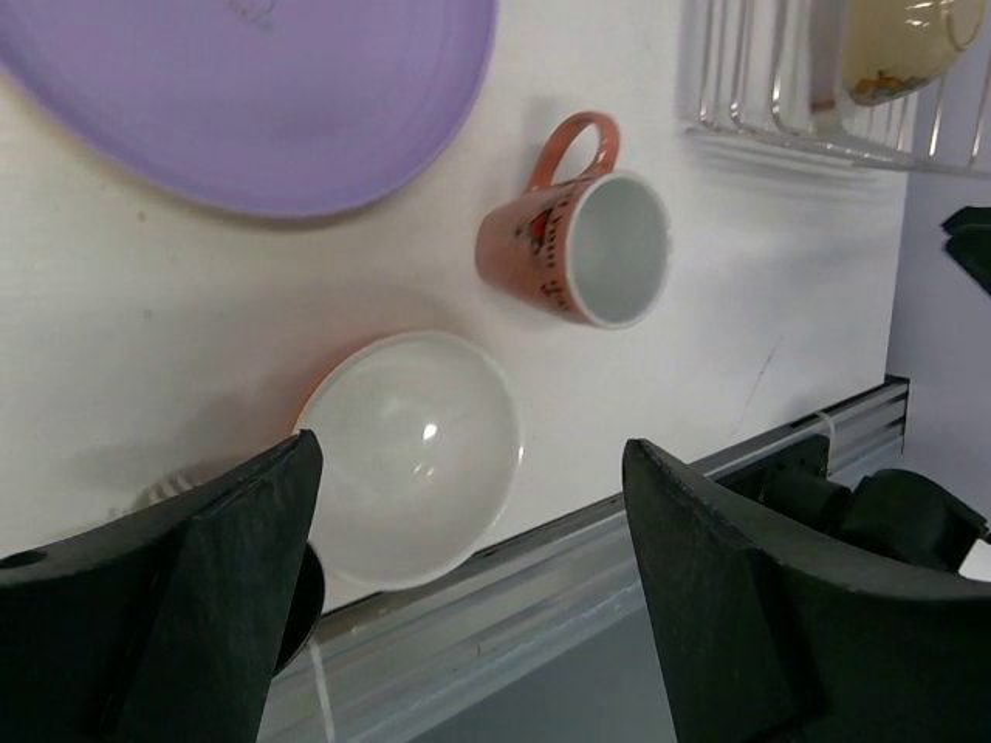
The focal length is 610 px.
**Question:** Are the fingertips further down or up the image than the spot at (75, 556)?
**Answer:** The fingertips are further up in the image.

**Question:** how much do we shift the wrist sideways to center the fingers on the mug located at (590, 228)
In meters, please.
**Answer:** 0.05 meters right, roughly.

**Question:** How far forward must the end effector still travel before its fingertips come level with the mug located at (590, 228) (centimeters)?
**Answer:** Close to 18 centimeters.

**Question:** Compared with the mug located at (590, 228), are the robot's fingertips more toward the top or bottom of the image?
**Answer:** The robot's fingertips are closer to the bottom edge than the mug located at (590, 228).

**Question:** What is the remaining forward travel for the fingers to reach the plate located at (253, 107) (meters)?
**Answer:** I'd say 0.15 meters.

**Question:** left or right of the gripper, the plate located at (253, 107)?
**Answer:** Hmm, left.

